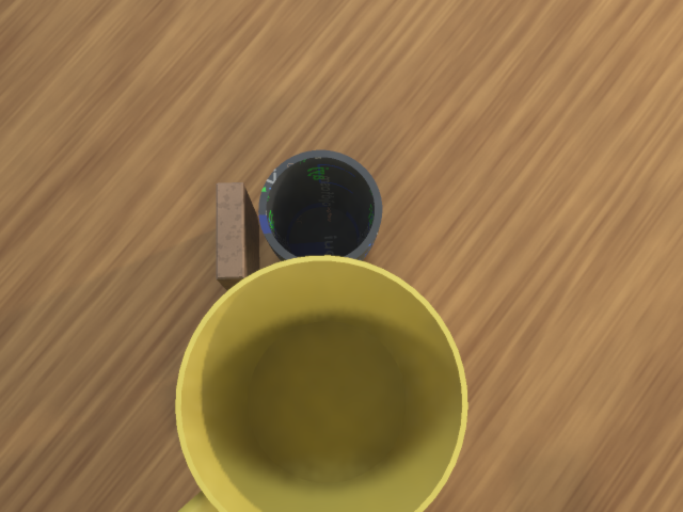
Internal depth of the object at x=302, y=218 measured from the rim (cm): 6.0
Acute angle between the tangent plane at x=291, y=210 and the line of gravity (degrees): 10
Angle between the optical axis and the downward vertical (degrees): 12
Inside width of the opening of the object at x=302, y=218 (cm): 4.8
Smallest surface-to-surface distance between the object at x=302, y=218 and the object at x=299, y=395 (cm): 0.7
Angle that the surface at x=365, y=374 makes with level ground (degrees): 0
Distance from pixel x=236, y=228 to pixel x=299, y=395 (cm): 9.7
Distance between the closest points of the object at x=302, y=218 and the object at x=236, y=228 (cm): 0.7
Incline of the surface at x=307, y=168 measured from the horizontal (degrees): 88
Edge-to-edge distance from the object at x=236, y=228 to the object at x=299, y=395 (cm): 1.4
